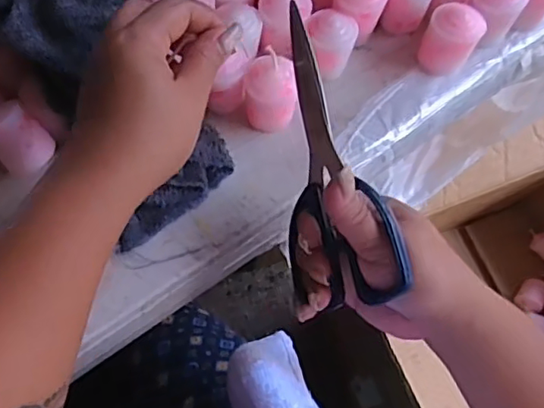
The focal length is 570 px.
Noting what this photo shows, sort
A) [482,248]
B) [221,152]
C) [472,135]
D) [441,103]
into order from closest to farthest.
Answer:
[221,152] < [441,103] < [472,135] < [482,248]

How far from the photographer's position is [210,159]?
0.41m

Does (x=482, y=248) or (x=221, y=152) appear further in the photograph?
(x=482, y=248)

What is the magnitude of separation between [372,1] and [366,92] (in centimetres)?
6.4

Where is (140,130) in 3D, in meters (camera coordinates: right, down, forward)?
(-0.064, -0.034, 0.269)

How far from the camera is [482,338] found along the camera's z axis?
329 millimetres

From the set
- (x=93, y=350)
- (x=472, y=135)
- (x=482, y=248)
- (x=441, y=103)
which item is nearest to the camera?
(x=93, y=350)

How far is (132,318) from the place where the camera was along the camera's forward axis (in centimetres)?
36.7

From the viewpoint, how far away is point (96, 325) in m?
0.36

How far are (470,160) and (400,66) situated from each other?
0.20 meters

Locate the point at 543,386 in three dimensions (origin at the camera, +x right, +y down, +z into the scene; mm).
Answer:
(144, 100, 326)

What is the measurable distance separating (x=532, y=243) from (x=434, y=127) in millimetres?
563

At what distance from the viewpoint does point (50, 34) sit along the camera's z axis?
1.146ft

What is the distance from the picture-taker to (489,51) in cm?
48.4

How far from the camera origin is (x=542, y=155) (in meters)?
0.76

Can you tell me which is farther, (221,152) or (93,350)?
(221,152)

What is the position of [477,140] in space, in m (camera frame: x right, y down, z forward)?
(0.204, -0.062, 0.625)

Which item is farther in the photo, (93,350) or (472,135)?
(472,135)

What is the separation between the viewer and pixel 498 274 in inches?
36.99

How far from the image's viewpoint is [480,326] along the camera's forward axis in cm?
32.8

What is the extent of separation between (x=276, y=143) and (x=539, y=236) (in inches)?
26.06

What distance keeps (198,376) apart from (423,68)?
30.7 centimetres

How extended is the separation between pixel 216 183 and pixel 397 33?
0.652ft
